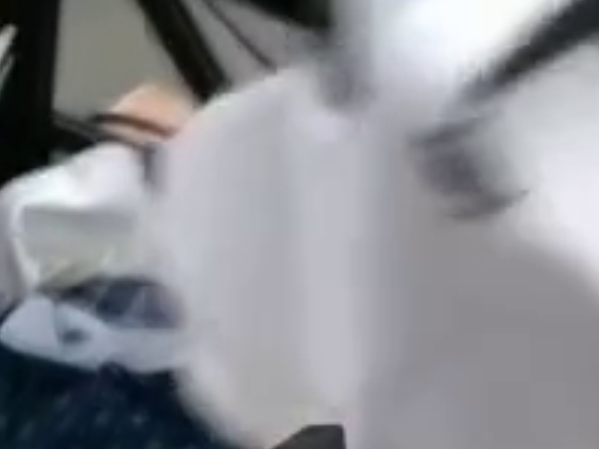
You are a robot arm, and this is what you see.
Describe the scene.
The view is very blurry, with a large white, soft-looking shape filling much of it. On the left are smaller white and pale blue shapes above a dark blue surface. Dark bars and a peach-orange patch are visible behind them.
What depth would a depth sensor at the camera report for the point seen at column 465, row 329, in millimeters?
It's roughly 96 millimetres from the lens.
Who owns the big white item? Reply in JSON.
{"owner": null, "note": "can't tell from the photo"}
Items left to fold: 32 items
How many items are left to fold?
32 items
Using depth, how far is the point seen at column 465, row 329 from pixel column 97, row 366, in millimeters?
About 345 millimetres, straight-line.
